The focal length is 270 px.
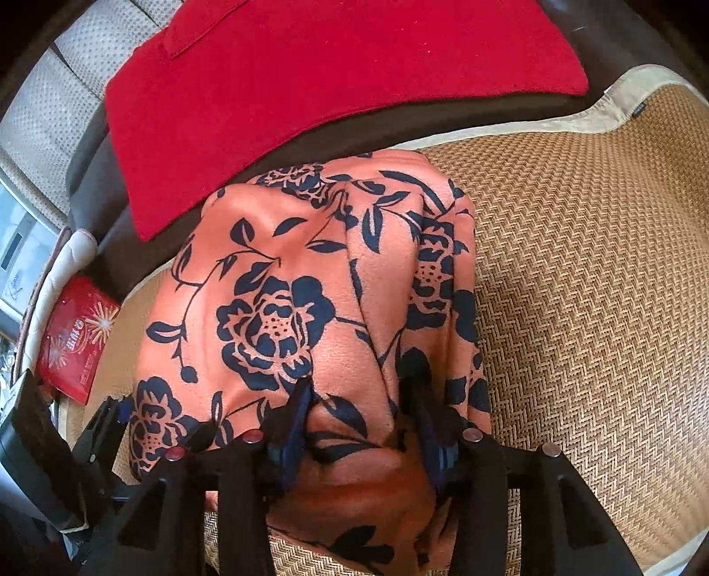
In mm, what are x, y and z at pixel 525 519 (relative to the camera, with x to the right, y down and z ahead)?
(50, 62, 52)

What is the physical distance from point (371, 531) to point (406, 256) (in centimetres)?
10.8

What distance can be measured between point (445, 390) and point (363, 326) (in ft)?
0.142

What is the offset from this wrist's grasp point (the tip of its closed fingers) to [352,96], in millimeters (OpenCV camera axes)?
(-8, -334, 165)

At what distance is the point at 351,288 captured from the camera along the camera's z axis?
0.337 ft

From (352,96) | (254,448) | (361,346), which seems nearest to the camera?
(254,448)

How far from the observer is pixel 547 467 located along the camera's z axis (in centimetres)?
5.5

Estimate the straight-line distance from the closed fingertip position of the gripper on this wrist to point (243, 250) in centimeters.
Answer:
9.3

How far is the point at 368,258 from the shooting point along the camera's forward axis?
107 mm

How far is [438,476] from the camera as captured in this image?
0.227ft

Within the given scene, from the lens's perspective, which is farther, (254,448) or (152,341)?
(152,341)

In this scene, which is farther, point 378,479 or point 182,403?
point 182,403

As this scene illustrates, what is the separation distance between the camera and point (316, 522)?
0.077 metres

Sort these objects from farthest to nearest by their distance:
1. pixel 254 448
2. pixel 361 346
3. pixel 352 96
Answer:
pixel 352 96 > pixel 361 346 > pixel 254 448

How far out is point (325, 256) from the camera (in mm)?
109

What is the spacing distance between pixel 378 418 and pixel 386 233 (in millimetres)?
73

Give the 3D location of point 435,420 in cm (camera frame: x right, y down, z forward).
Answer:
(2.6, 3.6, 8.4)

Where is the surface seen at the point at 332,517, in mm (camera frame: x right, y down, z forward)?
(-9, 73, 77)

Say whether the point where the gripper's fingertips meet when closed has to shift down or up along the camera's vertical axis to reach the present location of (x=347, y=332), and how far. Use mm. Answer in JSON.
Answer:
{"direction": "up", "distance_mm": 29}

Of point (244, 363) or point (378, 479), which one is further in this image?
point (244, 363)

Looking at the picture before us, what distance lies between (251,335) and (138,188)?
56.7 cm

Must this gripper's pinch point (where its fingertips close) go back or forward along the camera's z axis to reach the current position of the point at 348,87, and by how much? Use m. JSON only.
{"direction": "forward", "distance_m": 0.154}

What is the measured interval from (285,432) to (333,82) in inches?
15.97

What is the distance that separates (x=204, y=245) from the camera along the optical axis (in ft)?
0.452

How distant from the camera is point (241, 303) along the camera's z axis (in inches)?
4.88

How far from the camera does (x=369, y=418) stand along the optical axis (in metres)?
0.095

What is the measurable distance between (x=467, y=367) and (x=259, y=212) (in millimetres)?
133
